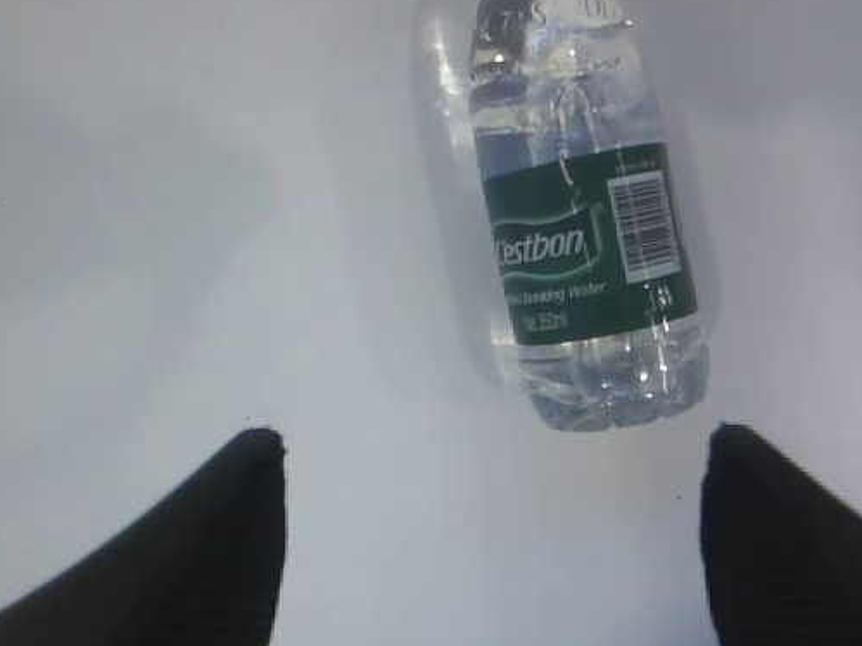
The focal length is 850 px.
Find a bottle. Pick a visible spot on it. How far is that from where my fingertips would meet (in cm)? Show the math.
Where the fingertips would meet: pixel (492, 487), depth ≈ 12.0 cm
Bottle: pixel (564, 102), depth ≈ 26.2 cm
Ahead = object depth − fingertip depth = 26.2 − 12.0 = 14.2 cm
Right of the fingertips ≈ 2.5 cm
Down from the fingertips ≈ -8.1 cm
Total distance = √(ahead² + right² + down²) = √(14.2² + 2.5² + (-8.1)²) = 16.5 cm
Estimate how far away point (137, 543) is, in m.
0.087
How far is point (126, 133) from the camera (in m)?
0.309
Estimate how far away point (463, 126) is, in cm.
30.9
